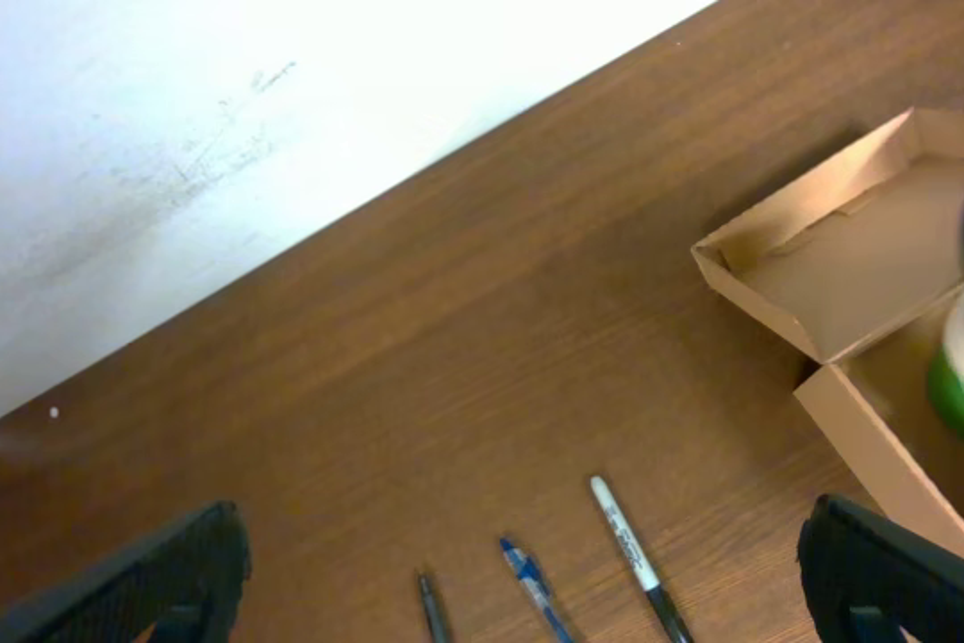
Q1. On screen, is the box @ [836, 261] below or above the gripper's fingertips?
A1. above

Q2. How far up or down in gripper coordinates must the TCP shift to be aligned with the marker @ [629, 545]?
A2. down: 261 mm

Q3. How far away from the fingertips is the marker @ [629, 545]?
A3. 361 mm

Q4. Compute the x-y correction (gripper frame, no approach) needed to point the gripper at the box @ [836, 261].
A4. right: 209 mm, then down: 64 mm

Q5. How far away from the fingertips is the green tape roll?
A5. 383 mm

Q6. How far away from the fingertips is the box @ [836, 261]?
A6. 374 mm

